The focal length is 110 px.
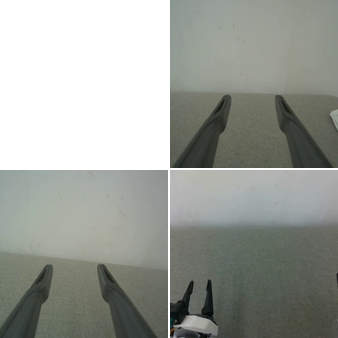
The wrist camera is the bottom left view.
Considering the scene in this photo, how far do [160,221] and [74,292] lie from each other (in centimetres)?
55.7

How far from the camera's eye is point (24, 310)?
61mm

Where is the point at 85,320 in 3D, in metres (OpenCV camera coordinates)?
(0.002, 0.129, 0.216)

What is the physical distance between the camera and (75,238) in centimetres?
57.1

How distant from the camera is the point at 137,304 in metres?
0.278

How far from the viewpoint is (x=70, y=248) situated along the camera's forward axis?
1.941 feet

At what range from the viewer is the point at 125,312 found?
6.0cm

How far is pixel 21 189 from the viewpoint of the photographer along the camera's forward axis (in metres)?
0.459

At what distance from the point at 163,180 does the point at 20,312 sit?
673 mm

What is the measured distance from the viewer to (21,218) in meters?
0.506

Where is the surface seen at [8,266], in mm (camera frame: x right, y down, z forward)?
(-230, 37, 334)

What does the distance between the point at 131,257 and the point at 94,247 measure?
21.7 centimetres

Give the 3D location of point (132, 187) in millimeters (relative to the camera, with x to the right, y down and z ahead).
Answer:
(204, -282, 497)

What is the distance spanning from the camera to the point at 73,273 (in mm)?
355

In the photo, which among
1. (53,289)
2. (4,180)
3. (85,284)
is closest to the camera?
(53,289)

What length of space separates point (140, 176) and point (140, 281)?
42.5 cm

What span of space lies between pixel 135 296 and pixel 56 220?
1.430 feet

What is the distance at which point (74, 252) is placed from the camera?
1.971 ft

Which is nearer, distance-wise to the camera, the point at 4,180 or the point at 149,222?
the point at 4,180

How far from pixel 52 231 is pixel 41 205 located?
12.1 centimetres

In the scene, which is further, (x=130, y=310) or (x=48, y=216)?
(x=48, y=216)

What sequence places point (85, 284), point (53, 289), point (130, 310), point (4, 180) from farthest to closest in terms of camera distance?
1. point (4, 180)
2. point (85, 284)
3. point (53, 289)
4. point (130, 310)

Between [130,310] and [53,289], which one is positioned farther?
[53,289]
